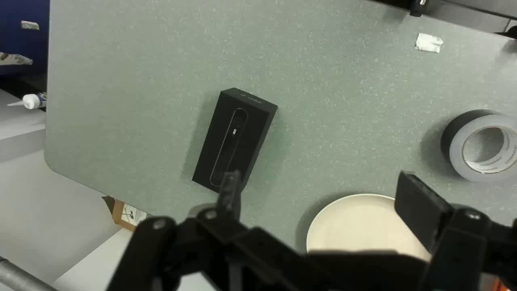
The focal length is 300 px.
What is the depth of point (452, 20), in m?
0.490
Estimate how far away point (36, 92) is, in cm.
184.6
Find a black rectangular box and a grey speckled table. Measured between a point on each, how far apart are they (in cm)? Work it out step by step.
Black rectangular box: at (234, 137), depth ≈ 57.4 cm
Grey speckled table: at (343, 100), depth ≈ 57.2 cm
Difference across the image ≈ 22.1 cm
Depth difference = 57.4 − 57.2 = 0.2 cm
Straight-line distance = √(difference across the image² + depth difference²) = √(22.1² + 0.2²) = 22.1 cm
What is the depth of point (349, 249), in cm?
64.6
